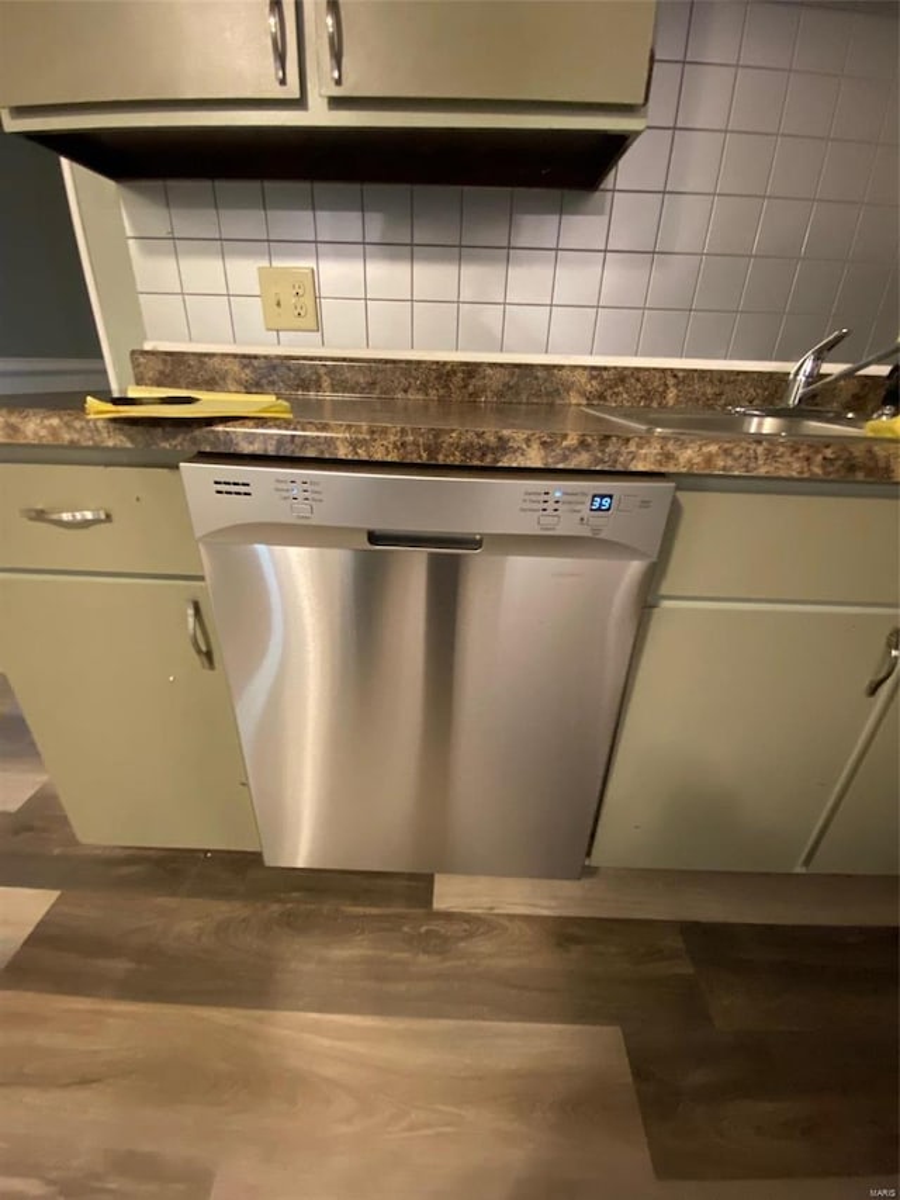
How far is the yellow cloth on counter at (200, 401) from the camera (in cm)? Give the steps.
Opposite edges: (84, 404), (289, 404)
Physical span ~ 28.7 cm
Apparent span = 289 - 84 = 205 px
Focal length ~ 530 px
Depth = focal length * physical span / apparent span = 530 * 28.7 / 205 = 74.2 cm
